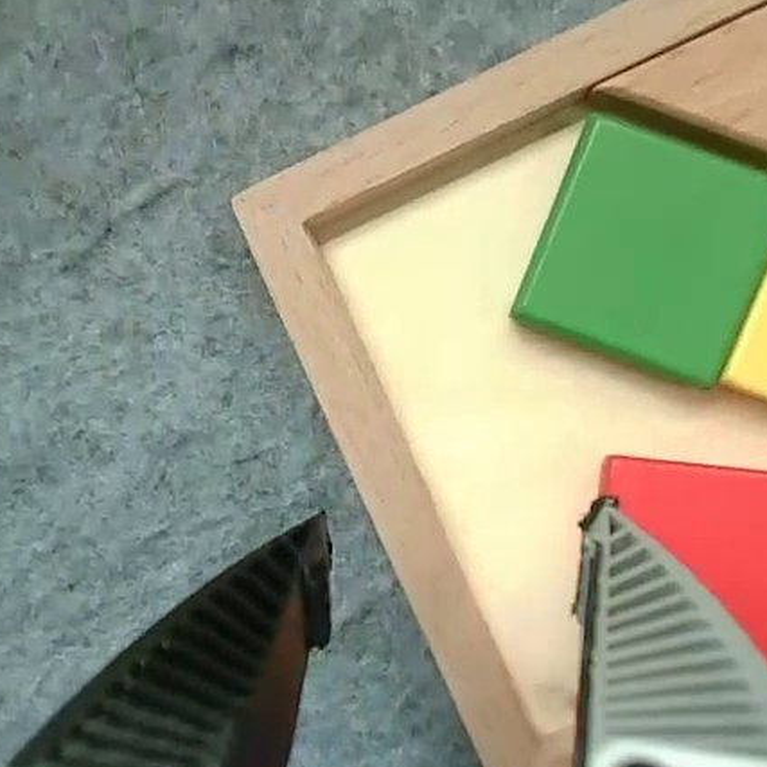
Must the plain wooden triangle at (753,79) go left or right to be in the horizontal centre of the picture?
left

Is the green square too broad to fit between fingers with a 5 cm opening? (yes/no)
No

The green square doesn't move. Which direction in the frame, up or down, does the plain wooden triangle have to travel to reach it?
down

